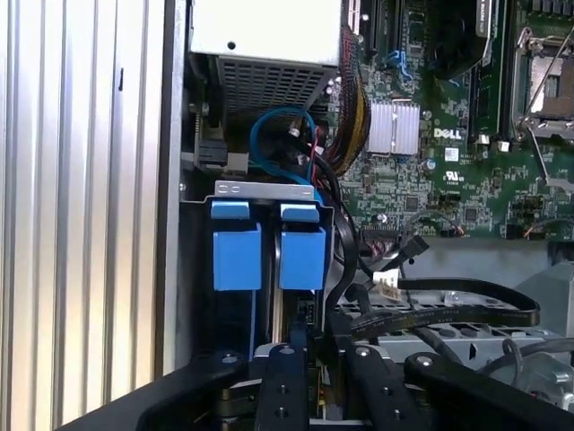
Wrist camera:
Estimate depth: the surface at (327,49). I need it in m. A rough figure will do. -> 0.15 meters
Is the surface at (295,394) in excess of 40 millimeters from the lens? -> yes
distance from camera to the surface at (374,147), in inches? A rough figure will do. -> 12 inches
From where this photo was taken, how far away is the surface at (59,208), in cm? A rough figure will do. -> 29 centimeters
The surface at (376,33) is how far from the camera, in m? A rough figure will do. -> 0.29 meters
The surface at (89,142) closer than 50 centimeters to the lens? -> yes
